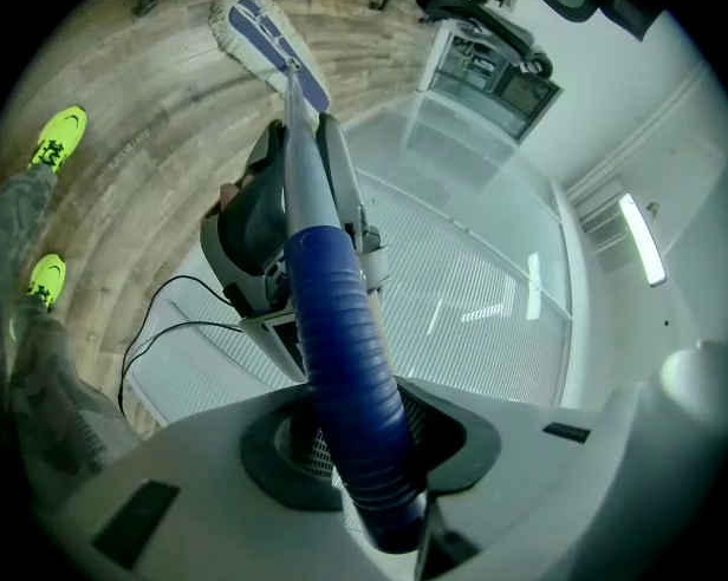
- The spot at pixel 382,190 is how far from the camera? Answer in centimeters. Return JSON.
- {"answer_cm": 101.4}
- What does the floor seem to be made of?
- Wood or wood-look planks
- What distance is there between the blue ribbed grip seen at 336,343 and the spot at pixel 339,143? Answer in centimeters. Return JSON.
- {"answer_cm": 15.2}
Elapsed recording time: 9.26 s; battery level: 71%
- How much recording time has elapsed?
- The elapsed recording time is 9.26 s.
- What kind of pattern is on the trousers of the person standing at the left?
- The trousers have a camouflage-style pattern.
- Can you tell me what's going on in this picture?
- A wide-angle view shows a gripper with a blue-handled mop in front of it, in a room with a glass partition, while someone in bright yellow-green shoes stands to the left.
- Relative to the camera, is the blue ribbed grip seen at 336,343 nearer than the spot at pixel 420,148? Return JSON.
- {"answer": true}
- what's the gap in depth from the spot at pixel 238,176 to the spot at pixel 411,128
Answer in centimeters. Return JSON.
- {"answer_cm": 58.4}
